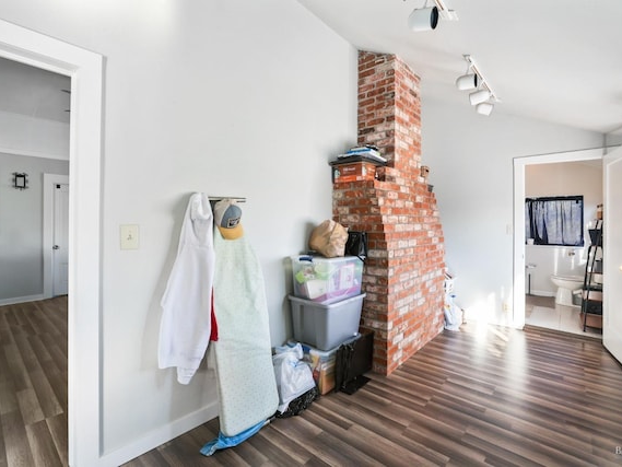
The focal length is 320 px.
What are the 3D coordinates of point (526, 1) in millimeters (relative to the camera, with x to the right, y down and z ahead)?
(1135, -1224, 1692)

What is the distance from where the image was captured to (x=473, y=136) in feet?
14.0

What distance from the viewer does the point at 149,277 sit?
1771mm

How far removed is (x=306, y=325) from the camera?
2.54 metres

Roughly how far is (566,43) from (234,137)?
215cm

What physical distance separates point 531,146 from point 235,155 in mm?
3625

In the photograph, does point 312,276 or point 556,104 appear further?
point 556,104

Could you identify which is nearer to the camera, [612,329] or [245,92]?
[245,92]

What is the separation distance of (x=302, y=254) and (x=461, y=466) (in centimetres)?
172

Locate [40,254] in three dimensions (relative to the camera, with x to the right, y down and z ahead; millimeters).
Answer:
(-4376, 336, 5003)

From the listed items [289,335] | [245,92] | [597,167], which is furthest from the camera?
[597,167]

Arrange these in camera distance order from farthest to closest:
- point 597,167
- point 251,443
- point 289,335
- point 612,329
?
point 597,167, point 612,329, point 289,335, point 251,443

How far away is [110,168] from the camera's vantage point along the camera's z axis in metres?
1.62

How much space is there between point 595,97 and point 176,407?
12.6 ft

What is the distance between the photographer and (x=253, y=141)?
2328mm

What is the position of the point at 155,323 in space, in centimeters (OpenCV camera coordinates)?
(-90, 52, 180)

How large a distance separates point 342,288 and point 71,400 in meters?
1.81

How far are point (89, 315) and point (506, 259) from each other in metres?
4.38

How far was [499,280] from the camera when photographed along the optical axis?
4.14 meters

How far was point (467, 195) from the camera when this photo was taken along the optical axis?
435 centimetres

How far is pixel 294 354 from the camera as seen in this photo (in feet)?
7.73

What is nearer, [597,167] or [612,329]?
[612,329]

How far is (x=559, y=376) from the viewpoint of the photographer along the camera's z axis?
8.90ft
